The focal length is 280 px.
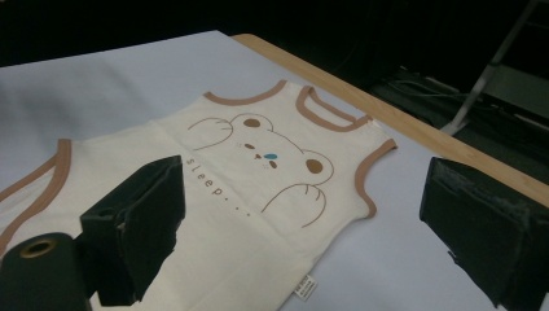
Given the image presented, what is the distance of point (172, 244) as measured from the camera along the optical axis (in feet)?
0.273

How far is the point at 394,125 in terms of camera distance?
0.465m

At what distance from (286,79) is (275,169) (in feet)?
0.764

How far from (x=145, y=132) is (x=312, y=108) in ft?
0.785

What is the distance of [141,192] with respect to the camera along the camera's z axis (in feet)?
0.229

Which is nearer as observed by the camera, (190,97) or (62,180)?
(62,180)

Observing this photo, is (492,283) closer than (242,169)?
Yes

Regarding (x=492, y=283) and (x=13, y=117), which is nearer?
(x=492, y=283)

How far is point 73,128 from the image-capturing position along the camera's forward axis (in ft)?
1.138

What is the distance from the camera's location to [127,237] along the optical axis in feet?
0.202

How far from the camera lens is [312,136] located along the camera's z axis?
38.0 centimetres

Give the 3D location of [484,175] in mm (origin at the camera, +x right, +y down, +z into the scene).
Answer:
(59, 6, 78)

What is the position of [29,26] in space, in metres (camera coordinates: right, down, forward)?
(-0.520, -0.273, 0.595)

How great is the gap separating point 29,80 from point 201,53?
275mm

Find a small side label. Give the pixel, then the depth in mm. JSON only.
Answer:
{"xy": [304, 287], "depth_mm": 227}

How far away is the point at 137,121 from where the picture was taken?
14.60 inches

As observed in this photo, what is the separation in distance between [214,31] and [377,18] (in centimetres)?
118.8

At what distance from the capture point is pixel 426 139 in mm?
443
